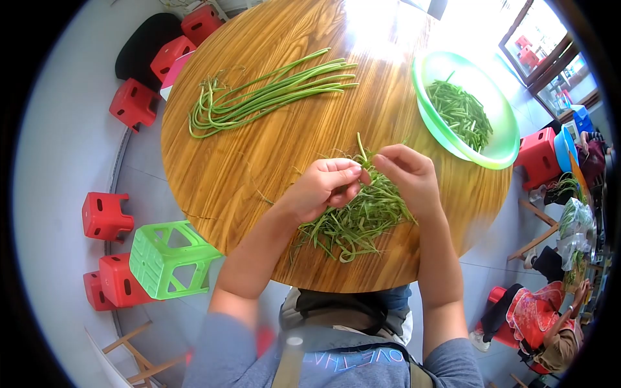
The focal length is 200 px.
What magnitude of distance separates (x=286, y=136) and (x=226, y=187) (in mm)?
156

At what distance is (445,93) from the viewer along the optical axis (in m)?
0.343

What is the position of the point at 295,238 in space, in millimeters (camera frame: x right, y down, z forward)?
(-36, 68, 342)

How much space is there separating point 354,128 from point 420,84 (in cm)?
15.9

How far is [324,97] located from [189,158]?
1.084 feet

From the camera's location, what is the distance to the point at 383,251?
13.01 inches

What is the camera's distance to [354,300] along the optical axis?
423 mm

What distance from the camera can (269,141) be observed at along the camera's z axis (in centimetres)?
37.5

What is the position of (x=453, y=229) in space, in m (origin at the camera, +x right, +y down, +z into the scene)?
(0.272, 0.058, 0.320)

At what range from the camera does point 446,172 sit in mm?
340

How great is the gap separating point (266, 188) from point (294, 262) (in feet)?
0.478

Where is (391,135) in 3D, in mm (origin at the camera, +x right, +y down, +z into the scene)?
(149, -127, 358)

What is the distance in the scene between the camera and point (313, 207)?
245 mm

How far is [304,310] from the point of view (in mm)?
433

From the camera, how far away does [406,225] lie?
332mm

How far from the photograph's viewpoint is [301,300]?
0.458 m

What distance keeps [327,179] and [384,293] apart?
344 mm
